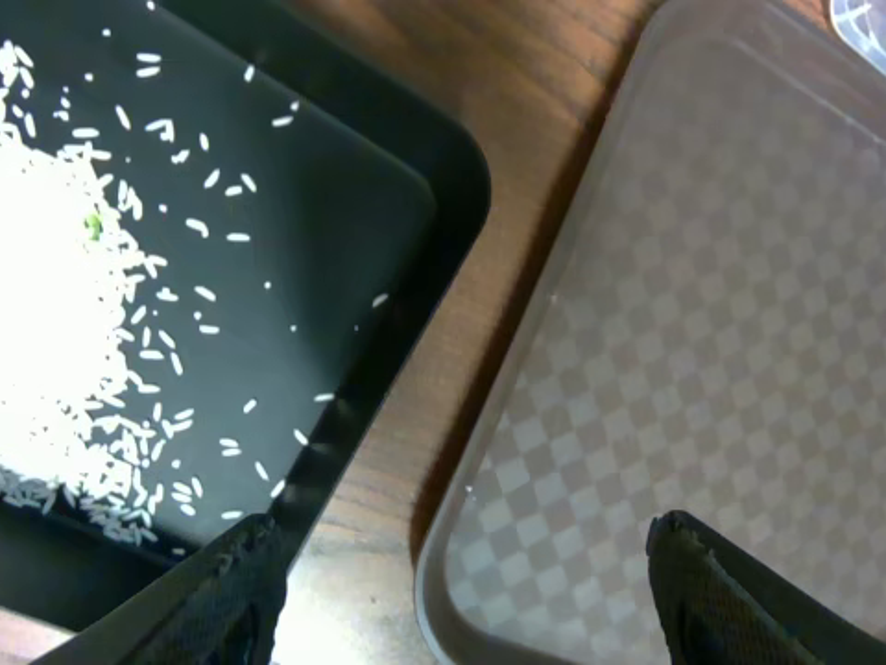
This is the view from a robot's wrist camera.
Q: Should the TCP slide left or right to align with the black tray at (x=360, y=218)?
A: That's left.
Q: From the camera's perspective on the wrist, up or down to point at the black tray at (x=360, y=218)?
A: Go up.
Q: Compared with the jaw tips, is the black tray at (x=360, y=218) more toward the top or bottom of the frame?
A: The black tray at (x=360, y=218) is nearer the top of the frame than the jaw tips.
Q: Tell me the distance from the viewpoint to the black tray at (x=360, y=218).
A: Roughly 220 millimetres from the viewpoint.
